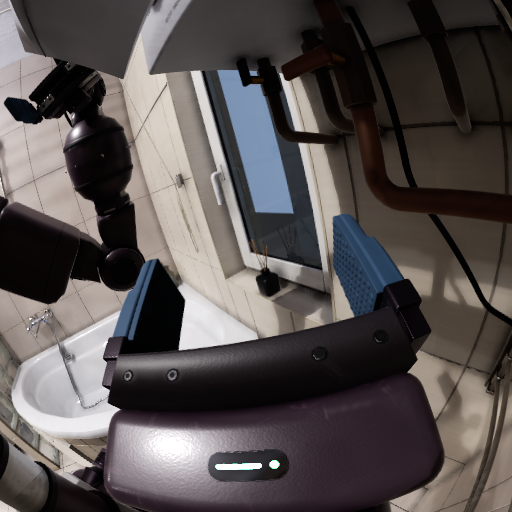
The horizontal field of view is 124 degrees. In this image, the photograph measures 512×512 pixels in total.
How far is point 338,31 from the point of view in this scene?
0.124 m

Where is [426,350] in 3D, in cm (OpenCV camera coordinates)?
(33.9, 18.8, 36.1)

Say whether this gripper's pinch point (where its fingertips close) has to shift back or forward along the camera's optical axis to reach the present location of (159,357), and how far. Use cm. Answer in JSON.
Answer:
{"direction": "back", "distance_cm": 6.4}

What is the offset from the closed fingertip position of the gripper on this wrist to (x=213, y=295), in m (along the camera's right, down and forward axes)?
(-0.228, 0.211, 1.134)

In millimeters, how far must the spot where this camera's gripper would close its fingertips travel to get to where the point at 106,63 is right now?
252

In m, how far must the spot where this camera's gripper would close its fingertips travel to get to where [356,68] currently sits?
0.175

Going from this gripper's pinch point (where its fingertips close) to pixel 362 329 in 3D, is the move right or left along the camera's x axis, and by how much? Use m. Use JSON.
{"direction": "right", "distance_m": 0.033}

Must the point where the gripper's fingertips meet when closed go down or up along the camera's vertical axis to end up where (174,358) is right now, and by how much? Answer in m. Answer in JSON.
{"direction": "down", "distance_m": 0.028}

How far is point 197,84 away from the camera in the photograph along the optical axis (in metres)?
0.720

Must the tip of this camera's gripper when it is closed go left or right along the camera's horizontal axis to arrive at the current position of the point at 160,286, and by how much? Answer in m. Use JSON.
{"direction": "left", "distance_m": 0.047}

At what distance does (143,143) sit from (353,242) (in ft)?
4.929

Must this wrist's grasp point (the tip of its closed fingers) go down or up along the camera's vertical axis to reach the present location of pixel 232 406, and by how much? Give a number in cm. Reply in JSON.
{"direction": "down", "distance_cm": 3.5}

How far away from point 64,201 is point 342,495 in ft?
5.728

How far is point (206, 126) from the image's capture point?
0.799 meters

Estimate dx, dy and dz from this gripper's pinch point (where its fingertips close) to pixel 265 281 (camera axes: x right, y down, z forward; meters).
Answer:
(0.035, 0.080, 0.646)

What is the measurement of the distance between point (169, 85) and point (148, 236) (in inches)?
43.01

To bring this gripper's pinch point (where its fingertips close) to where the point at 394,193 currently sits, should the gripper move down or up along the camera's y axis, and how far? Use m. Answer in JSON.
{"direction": "up", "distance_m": 0.056}

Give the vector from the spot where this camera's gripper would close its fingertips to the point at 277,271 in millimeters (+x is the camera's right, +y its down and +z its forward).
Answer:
(80, 51, 712)

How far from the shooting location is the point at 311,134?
0.312 meters

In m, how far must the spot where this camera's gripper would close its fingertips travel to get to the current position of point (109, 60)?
0.246
